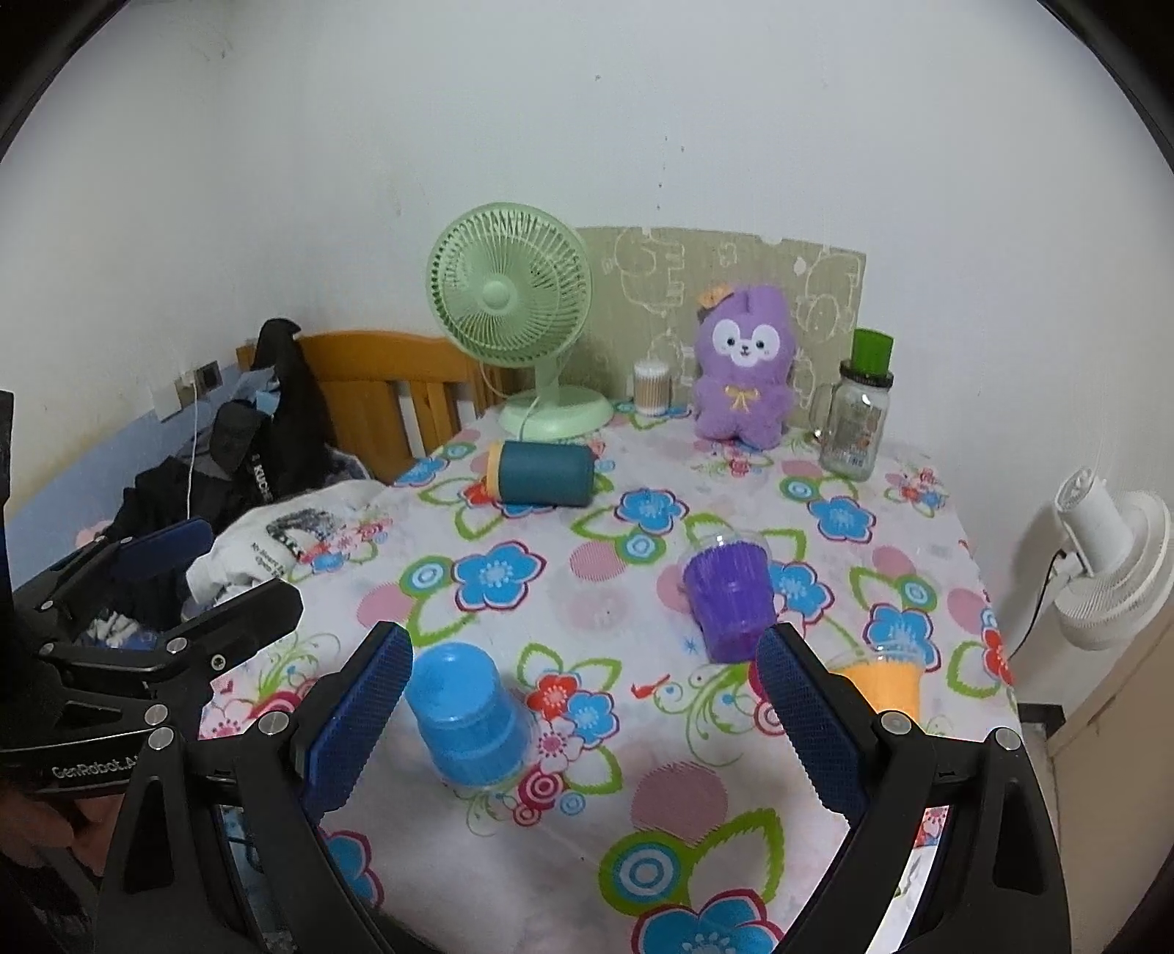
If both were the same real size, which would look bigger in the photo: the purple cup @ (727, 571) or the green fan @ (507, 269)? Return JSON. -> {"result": "the purple cup"}
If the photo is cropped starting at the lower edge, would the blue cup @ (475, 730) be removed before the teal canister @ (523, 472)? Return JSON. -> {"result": "yes"}
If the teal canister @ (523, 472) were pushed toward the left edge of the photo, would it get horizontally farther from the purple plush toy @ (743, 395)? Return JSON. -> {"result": "yes"}
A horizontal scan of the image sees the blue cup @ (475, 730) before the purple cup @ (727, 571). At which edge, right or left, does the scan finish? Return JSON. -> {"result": "right"}
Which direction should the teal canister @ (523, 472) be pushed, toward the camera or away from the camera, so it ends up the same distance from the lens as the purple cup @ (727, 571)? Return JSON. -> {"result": "toward the camera"}
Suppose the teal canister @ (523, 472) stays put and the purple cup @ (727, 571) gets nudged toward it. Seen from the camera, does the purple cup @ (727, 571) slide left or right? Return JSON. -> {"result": "left"}
